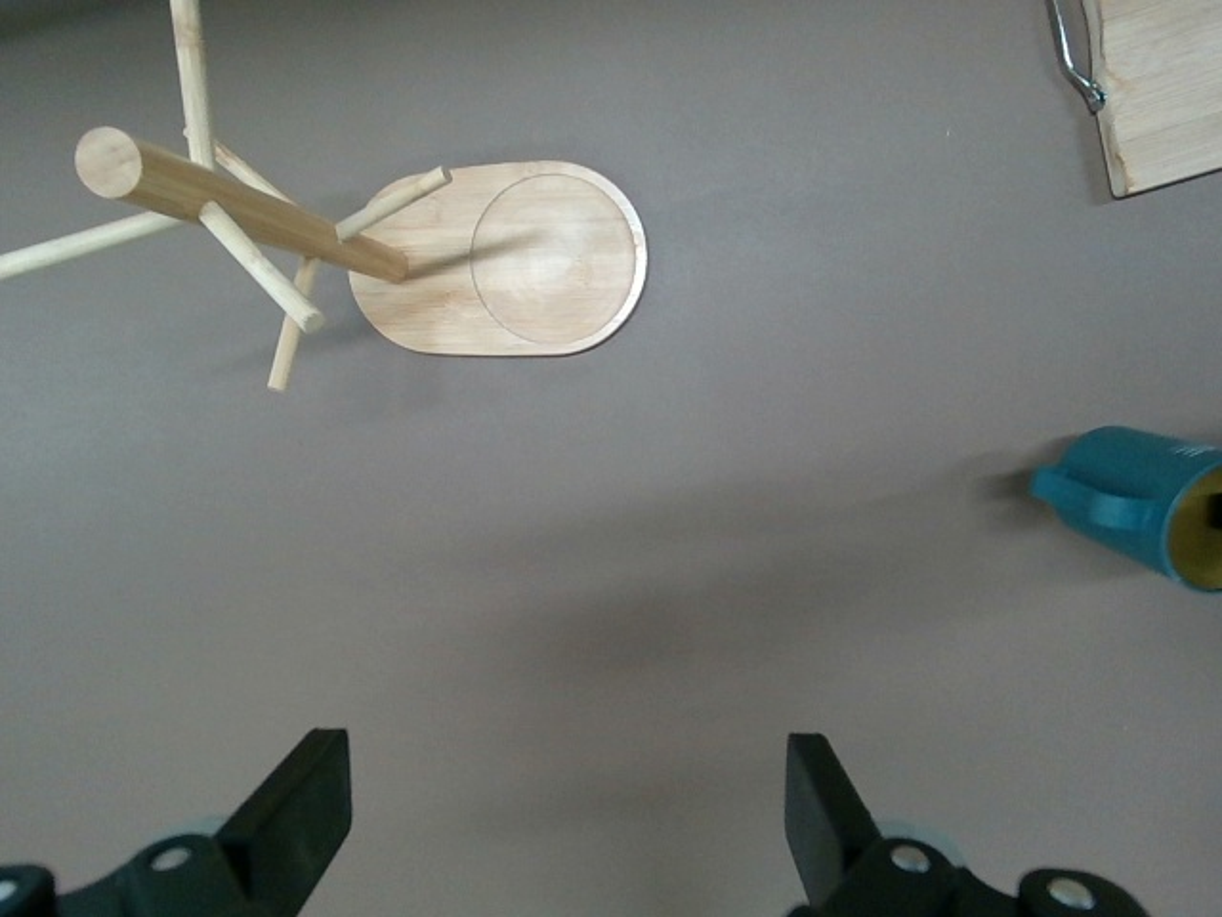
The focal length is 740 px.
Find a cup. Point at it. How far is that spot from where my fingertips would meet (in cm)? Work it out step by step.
Where the fingertips would meet: at (570, 746), depth ≈ 16.4 cm
Cup: at (1138, 491), depth ≈ 43.5 cm
Forward = object depth - fingertip depth = 43.5 - 16.4 = 27.1 cm
Right of the fingertips ≈ 32.0 cm
Down from the fingertips ≈ -4.7 cm
Distance = √(forward² + right² + down²) = √(27.1² + 32.0² + (-4.7)²) = 42.2 cm
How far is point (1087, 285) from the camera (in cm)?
51.5
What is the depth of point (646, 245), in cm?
52.8
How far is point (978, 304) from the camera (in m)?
0.521
